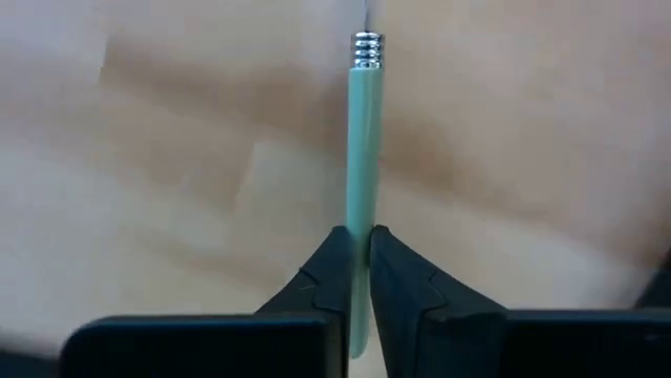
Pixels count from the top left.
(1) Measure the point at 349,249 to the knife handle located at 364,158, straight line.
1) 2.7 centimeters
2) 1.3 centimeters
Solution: 1
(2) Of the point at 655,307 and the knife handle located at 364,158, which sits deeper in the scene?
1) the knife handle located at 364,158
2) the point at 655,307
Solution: 2
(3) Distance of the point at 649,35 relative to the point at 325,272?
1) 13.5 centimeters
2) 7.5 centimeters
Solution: 1
